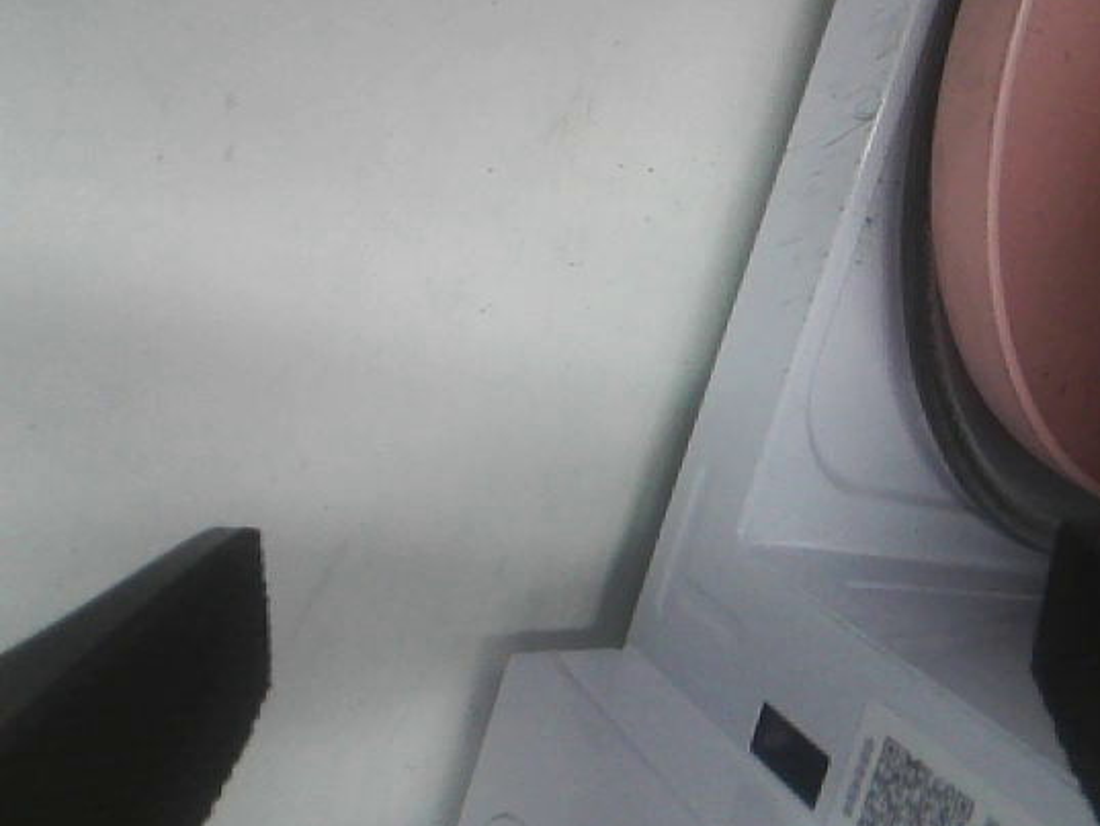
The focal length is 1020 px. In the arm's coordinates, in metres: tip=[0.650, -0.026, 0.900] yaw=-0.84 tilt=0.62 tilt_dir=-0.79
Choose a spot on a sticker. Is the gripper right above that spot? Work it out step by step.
Sticker: pixel (914, 808)
Where the gripper would land: (287, 313)
Error right in the image: about 0.045 m
Error up in the image: about -0.050 m
Image right, in the arm's axes = (cos(yaw), sin(yaw)) = (cos(-0.84), sin(-0.84)) = (0.667, -0.745)
Image up, in the arm's axes = (-sin(yaw), cos(yaw)) = (0.745, 0.667)
Move = error right * image right + error up * image up = 0.045 * (0.667, -0.745) + (-0.050) * (0.745, 0.667) = (-0.007, -0.067) m
Target = tip + move = (0.650, -0.026) + (-0.007, -0.067) = (0.643, -0.093) m
Length of the move = sqrt((-0.007)^2 + (-0.067)^2) = 0.067 m
Lined up (within 0.02 m)? 0.067 >= 0.02, so no
